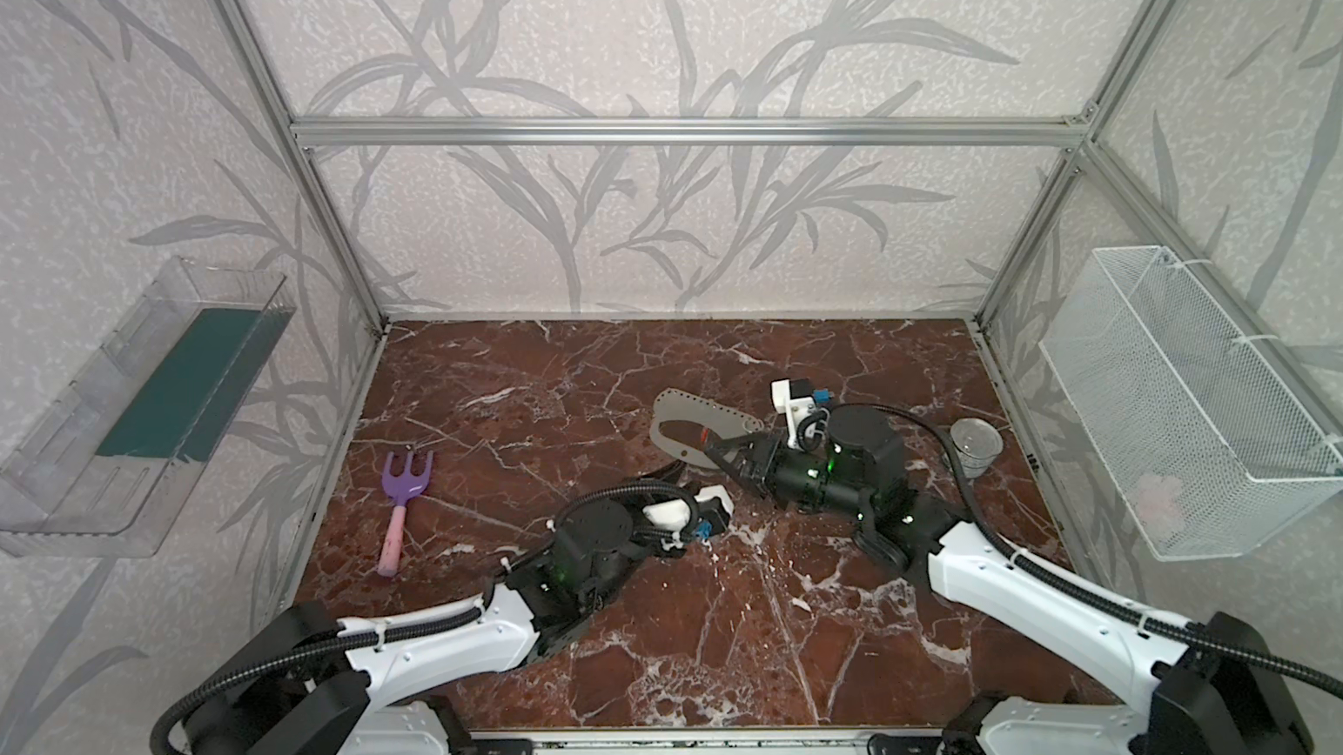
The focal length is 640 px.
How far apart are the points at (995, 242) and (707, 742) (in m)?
0.965
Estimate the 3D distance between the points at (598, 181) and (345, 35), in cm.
40.3
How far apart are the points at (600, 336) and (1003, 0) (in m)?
0.797
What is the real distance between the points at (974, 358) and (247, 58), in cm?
124.9
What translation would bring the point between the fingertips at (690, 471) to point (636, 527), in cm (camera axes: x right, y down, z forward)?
-6.4, 4.6, -9.7
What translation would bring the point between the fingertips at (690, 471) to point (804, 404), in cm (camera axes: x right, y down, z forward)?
12.9, -8.4, -4.9
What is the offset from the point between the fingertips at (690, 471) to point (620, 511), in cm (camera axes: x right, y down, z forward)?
-7.8, 1.3, -16.7
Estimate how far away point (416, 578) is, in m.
0.910
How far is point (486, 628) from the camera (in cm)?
55.1
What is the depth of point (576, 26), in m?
0.873
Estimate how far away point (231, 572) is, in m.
0.868
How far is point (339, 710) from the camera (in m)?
0.419
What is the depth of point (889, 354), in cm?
119.2
